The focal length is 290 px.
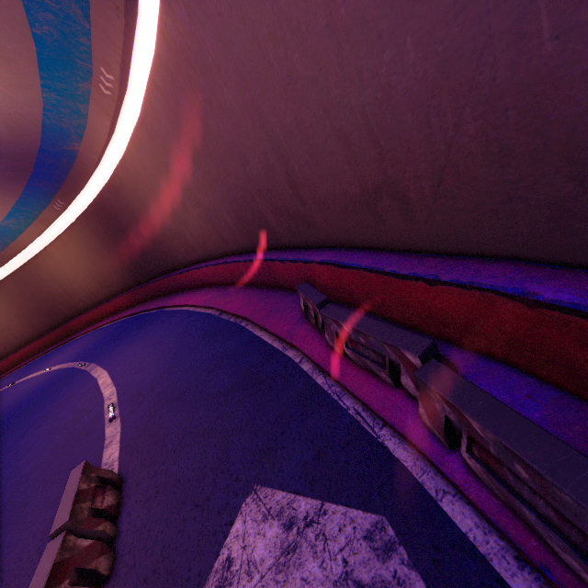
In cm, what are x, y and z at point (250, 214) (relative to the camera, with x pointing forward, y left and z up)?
(995, 148, 269)

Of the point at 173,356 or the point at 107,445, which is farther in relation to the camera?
the point at 173,356

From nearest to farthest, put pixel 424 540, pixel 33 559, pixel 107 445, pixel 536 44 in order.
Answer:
1. pixel 536 44
2. pixel 424 540
3. pixel 33 559
4. pixel 107 445

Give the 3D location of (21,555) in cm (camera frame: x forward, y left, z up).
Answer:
(588, 544, -522)

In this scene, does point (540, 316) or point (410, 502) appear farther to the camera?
point (410, 502)

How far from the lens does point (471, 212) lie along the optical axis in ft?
11.9

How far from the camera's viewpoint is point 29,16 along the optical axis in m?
8.24

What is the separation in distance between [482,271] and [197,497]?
5514mm

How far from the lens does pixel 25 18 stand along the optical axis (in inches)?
328

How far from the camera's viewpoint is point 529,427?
2.40 metres

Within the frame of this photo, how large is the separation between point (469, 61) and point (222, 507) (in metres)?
6.27

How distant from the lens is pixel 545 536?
2352mm

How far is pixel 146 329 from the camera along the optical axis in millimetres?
16297

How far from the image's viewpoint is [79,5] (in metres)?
7.71

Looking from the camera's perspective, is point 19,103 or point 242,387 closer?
point 242,387

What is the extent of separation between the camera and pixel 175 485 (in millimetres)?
5324

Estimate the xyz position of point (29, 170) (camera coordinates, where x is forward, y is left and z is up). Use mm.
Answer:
(17234, 15484, 7244)

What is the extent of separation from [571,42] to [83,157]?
19.9 meters

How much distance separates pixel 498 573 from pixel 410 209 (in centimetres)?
416

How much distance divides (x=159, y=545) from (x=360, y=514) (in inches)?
128

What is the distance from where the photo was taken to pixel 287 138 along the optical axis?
601cm

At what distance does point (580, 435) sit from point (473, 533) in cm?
143

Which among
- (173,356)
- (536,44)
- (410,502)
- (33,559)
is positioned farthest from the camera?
(173,356)
